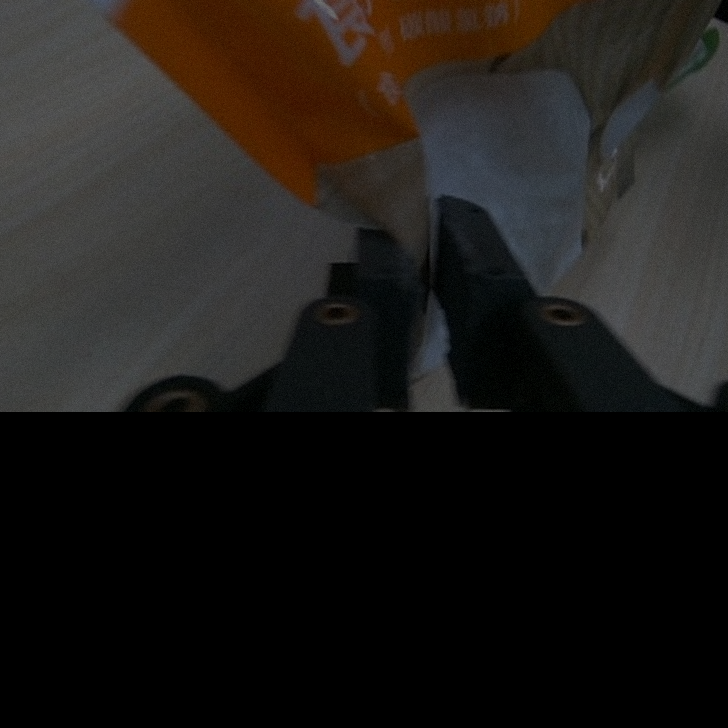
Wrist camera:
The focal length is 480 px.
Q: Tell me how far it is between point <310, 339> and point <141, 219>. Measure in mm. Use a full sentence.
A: The vector from point <310, 339> to point <141, 219> has a length of 124 millimeters.
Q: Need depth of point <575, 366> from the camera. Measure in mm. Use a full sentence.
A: The picture puts point <575, 366> at a depth of 58 millimeters.
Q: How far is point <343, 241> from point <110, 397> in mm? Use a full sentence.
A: The distance of point <343, 241> from point <110, 397> is about 84 millimeters.
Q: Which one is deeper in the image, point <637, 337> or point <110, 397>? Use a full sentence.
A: Between point <110, 397> and point <637, 337>, the more distant from the lens is point <637, 337>.
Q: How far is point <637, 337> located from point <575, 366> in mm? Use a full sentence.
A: The 3D distance between point <637, 337> and point <575, 366> comes to 136 millimeters.
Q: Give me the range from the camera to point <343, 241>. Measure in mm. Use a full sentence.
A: The camera depth at point <343, 241> is 174 millimeters.
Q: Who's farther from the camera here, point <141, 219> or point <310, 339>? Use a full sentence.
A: Given point <141, 219> and point <310, 339>, the farther one from the lens is point <141, 219>.
